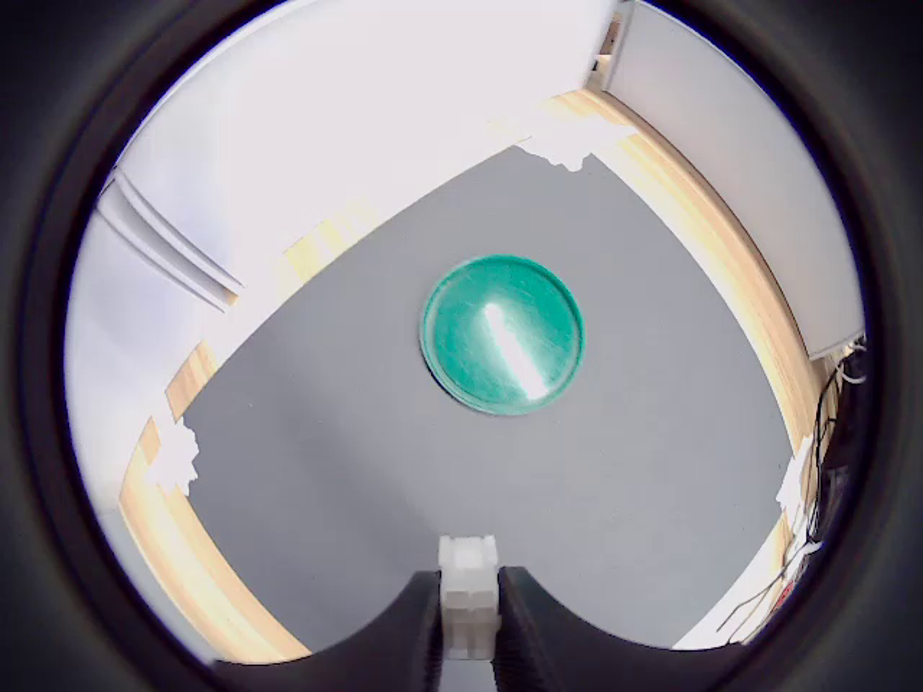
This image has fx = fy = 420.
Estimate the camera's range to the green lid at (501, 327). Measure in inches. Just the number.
8.6
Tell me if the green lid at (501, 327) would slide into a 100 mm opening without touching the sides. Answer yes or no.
Yes.
